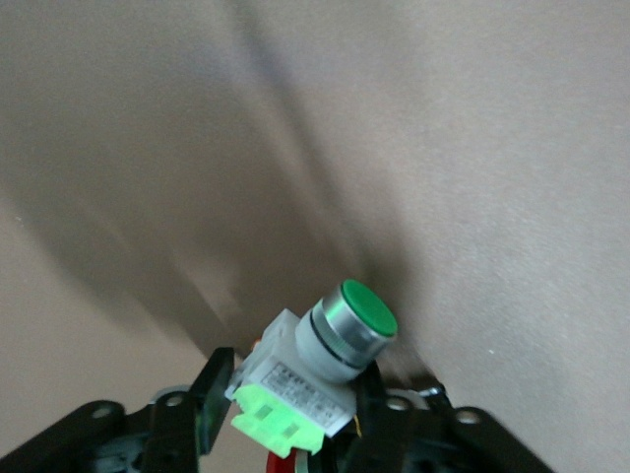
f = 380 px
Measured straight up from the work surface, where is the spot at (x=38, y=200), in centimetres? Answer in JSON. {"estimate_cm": 0.0}
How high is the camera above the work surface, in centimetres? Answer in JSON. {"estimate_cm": 12.4}
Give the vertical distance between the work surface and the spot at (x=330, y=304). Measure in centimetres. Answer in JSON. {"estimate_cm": 1.5}
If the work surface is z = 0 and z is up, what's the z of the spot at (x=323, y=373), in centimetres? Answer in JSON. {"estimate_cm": 2.2}
